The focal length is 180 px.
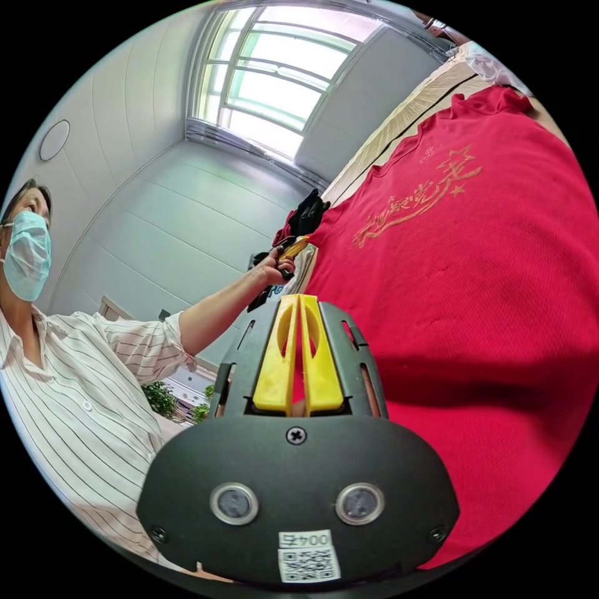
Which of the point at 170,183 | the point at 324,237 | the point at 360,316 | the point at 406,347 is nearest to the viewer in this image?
the point at 406,347

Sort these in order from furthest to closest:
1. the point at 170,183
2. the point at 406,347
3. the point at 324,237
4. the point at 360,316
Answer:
the point at 170,183 > the point at 324,237 > the point at 360,316 > the point at 406,347

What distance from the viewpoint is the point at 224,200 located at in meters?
2.072

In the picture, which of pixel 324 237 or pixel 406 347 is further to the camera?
pixel 324 237

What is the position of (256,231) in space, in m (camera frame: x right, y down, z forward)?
(-0.571, -0.988, 2.199)

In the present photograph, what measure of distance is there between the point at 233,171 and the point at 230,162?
0.784ft

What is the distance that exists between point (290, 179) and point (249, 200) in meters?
0.866

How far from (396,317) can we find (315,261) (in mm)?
529

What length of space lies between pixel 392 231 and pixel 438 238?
10.9 centimetres

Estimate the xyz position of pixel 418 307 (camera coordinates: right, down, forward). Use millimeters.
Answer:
(124, 2, 159)

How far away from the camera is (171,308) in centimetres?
174.5

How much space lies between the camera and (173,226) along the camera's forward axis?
1799 millimetres

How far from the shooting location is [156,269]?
170.4 centimetres

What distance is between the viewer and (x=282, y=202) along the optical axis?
2397 mm

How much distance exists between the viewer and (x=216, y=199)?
80.02 inches

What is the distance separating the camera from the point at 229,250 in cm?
204.2

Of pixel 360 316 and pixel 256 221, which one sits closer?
pixel 360 316

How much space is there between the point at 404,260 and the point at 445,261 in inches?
2.50

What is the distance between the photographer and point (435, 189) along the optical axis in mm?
195

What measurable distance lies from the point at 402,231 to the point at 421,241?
0.173 ft

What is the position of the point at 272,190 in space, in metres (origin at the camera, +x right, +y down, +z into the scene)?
(-0.417, -1.761, 2.365)

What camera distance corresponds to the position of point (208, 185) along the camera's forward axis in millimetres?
2000

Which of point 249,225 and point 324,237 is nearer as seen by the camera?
point 324,237
